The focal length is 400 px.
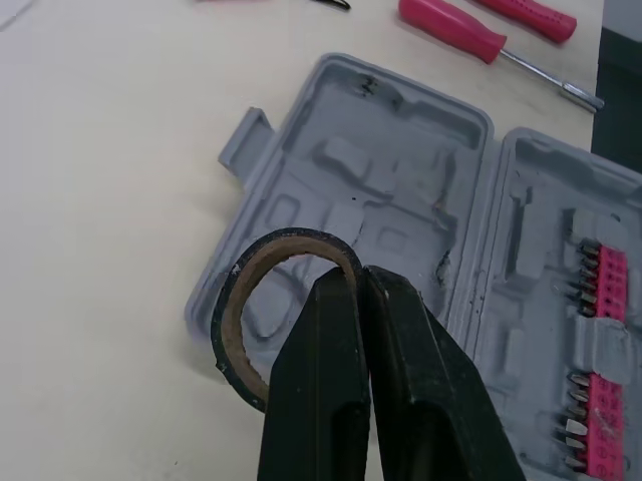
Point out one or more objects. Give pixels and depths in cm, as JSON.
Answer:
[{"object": "tape roll", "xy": [226, 332], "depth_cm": 8.6}]

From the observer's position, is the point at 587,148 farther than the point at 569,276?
Yes

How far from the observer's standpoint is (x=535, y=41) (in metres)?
0.318

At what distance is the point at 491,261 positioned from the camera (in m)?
0.207

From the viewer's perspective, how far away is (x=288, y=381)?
0.202 ft

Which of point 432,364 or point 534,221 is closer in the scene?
point 432,364

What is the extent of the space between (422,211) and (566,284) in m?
0.089

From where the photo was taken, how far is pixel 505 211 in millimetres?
223

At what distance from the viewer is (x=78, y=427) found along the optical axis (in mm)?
172

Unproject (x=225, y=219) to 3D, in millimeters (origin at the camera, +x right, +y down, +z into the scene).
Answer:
(-53, -12, 217)

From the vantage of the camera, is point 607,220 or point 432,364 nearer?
point 432,364

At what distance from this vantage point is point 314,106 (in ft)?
0.805

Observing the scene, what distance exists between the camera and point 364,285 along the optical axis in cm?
8.5

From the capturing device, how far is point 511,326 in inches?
8.04

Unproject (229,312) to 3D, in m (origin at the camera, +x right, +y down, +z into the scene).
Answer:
(-0.020, 0.015, 0.085)

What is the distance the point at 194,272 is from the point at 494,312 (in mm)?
157

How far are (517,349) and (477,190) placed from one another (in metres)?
0.088
